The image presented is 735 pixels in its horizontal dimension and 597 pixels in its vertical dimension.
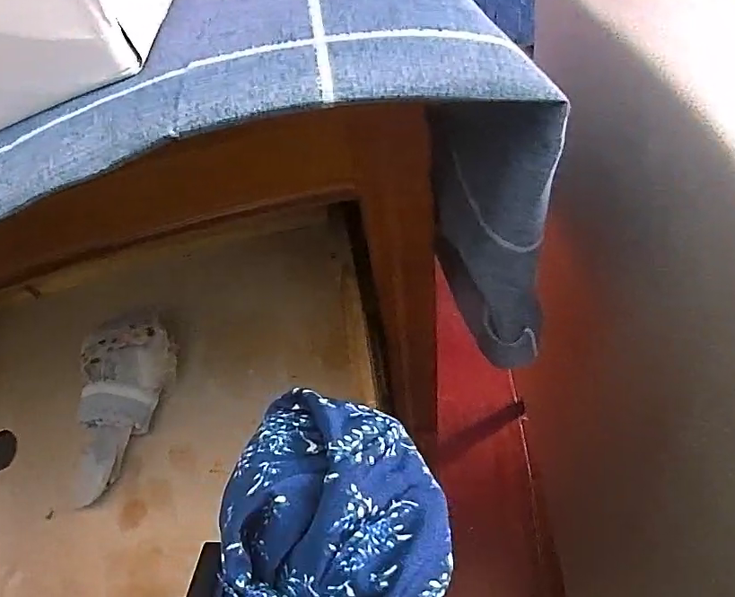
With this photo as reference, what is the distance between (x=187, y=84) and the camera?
0.127 m

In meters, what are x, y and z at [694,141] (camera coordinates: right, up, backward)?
(0.112, 0.059, -0.161)

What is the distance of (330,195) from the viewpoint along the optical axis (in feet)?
0.728

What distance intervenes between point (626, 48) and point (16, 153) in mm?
219

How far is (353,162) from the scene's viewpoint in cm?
20.8

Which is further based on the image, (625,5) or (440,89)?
(625,5)

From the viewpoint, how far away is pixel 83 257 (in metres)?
0.224

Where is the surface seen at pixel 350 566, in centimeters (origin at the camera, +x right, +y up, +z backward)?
(-0.2, -4.3, -8.1)

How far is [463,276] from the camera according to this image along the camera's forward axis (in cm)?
25.3

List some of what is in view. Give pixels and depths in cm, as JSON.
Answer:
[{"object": "dark blue patterned underwear", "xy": [337, 527], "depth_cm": 8.5}, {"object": "pale roll", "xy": [120, 391], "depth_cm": 30.1}]

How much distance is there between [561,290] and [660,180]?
0.148 meters

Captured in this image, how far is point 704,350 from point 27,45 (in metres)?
0.238

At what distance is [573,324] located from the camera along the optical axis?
318 millimetres

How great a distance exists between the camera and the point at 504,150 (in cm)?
16.3

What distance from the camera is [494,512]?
50.7cm

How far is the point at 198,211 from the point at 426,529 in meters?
0.168

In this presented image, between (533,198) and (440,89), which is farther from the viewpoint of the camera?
(533,198)

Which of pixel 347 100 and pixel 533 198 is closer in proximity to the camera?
pixel 347 100
